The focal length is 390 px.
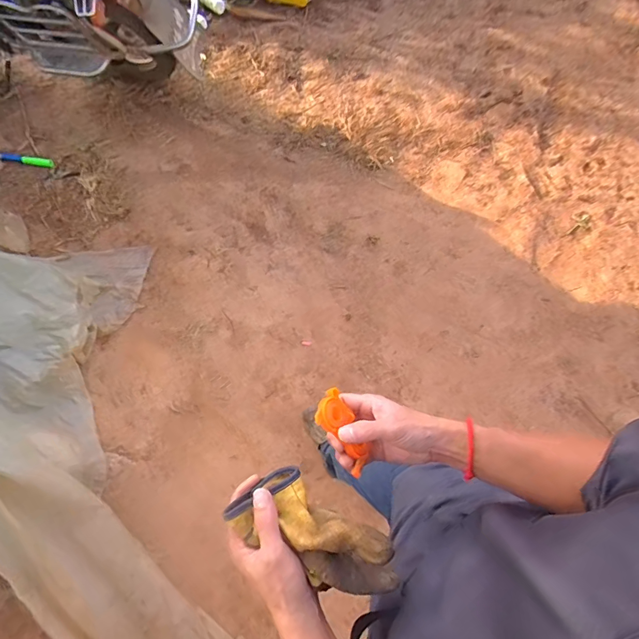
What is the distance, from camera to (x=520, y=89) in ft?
7.494

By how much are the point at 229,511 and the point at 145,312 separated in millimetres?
1385

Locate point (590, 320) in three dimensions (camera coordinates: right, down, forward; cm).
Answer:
(108.2, 0.5, 157.7)

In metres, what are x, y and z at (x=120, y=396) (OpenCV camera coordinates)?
(-0.721, 0.278, 1.427)

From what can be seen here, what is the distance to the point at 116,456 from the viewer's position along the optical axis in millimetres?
1317

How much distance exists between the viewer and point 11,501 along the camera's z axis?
103.7 cm

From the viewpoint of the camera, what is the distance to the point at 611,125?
2106mm

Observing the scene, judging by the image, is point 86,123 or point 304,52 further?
point 304,52

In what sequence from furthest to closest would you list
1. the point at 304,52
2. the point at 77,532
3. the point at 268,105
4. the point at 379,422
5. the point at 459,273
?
the point at 304,52
the point at 268,105
the point at 459,273
the point at 77,532
the point at 379,422

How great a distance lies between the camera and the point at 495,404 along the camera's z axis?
1.440 meters

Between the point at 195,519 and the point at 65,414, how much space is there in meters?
0.562

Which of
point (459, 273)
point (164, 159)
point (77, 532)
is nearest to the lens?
point (77, 532)

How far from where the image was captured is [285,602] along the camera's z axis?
1.189 feet

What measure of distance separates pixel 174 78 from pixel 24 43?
676 millimetres

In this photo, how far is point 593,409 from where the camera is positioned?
142.9 centimetres

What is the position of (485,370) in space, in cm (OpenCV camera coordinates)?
(62.6, 19.2, 148.7)

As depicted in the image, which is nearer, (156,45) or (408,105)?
(156,45)

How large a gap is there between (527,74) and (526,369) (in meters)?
1.860

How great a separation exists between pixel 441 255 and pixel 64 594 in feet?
5.590

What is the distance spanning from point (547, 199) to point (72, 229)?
218.2 centimetres

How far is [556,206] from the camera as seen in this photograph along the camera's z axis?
183.1cm

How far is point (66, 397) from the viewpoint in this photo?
4.474 feet

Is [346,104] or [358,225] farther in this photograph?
[346,104]
